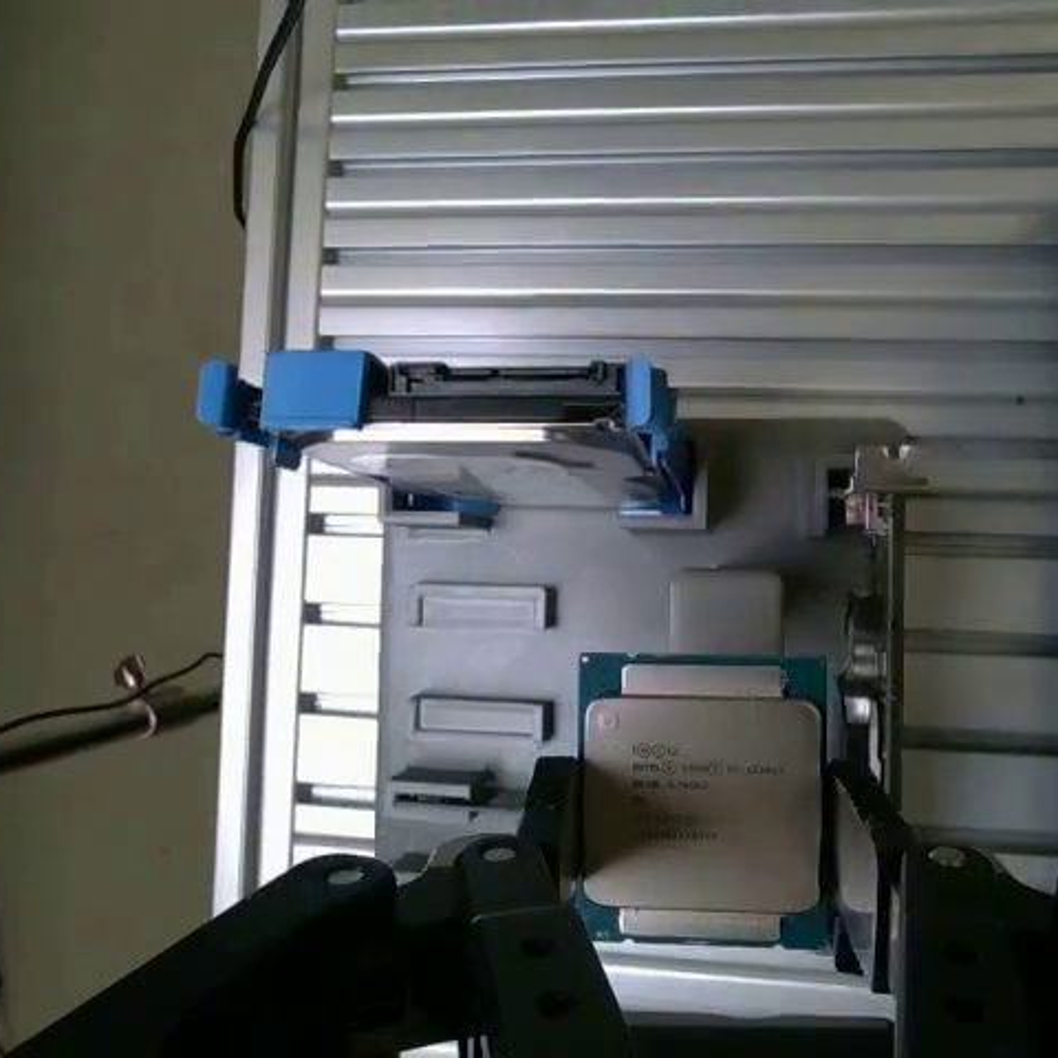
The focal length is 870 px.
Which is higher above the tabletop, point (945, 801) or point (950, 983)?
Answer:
point (950, 983)
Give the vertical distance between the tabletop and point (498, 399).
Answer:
0.153 metres
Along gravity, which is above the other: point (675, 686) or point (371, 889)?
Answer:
point (371, 889)
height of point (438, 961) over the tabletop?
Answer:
0.263 metres
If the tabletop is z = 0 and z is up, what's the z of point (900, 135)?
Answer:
0.000 metres
